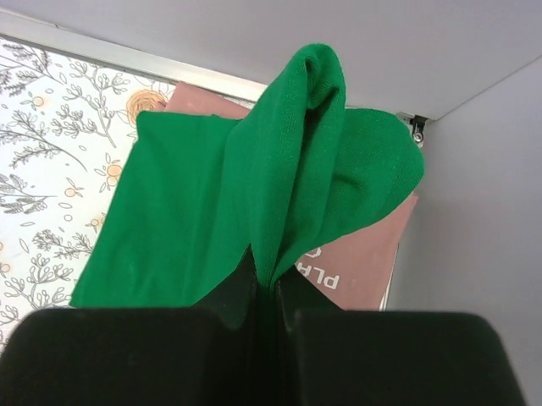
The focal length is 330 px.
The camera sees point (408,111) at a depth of 13.9 inches.
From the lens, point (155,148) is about 11.0 inches away.
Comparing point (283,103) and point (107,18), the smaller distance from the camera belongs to point (283,103).
